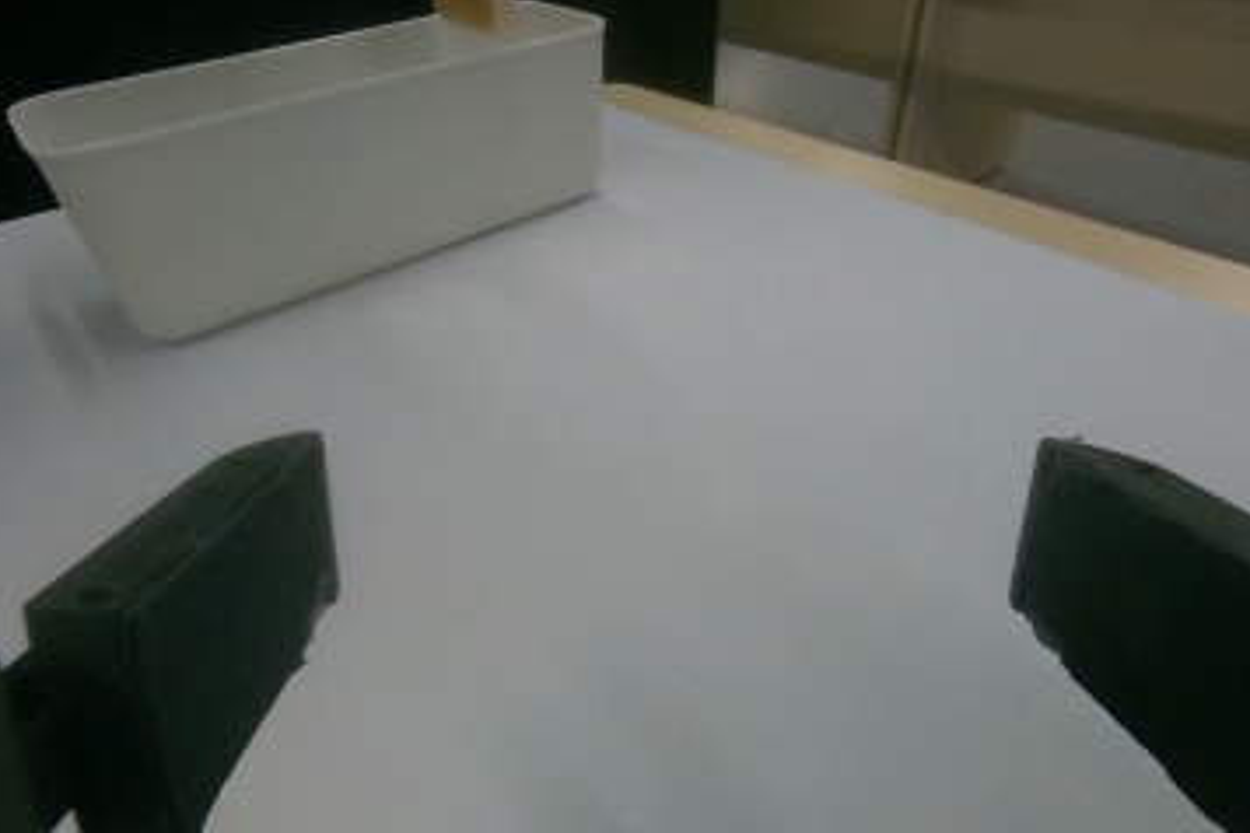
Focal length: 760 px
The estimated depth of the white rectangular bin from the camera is 33 centimeters.
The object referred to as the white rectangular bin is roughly 26 centimeters long.
